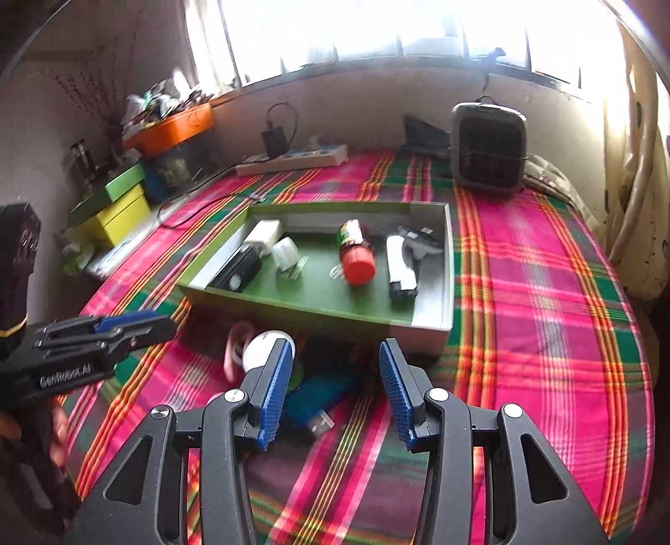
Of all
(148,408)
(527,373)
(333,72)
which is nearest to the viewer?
(527,373)

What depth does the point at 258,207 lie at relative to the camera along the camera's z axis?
309mm

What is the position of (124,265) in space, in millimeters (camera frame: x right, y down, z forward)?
(-381, -28, 356)

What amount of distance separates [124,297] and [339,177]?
0.40 metres

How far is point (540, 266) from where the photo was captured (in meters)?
0.20

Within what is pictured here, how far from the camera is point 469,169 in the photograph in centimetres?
30.8

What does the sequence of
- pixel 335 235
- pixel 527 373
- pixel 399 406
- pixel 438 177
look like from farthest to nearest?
pixel 438 177, pixel 335 235, pixel 527 373, pixel 399 406

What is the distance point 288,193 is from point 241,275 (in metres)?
0.20

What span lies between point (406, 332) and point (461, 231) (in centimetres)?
16.9

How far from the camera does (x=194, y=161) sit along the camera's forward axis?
1.903ft

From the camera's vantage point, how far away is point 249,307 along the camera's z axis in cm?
18.9

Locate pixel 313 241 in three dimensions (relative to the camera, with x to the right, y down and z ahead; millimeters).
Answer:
(-22, -44, 283)

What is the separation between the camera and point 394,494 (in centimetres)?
10.4

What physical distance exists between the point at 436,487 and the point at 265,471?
126 mm

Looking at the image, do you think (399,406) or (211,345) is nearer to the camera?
(399,406)

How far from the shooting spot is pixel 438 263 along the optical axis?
0.735 feet

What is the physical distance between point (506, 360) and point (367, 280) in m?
0.13

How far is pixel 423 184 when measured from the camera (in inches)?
14.09

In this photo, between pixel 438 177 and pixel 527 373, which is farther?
pixel 438 177

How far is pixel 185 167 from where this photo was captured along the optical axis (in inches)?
21.75

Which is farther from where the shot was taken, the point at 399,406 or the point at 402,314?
the point at 402,314

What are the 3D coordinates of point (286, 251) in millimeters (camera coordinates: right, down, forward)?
(-45, -28, 240)

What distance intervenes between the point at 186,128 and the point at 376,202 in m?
0.56
